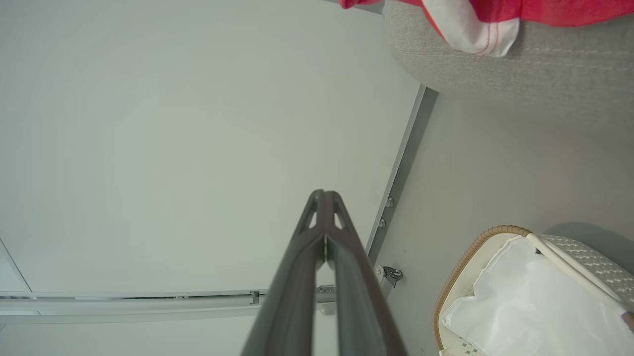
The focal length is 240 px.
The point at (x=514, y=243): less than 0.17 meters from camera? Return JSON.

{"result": false}

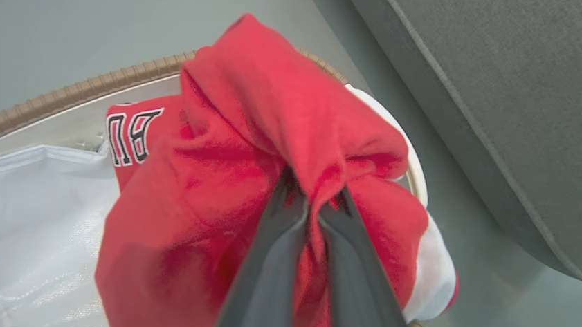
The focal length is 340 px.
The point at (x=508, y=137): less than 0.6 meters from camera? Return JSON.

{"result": true}

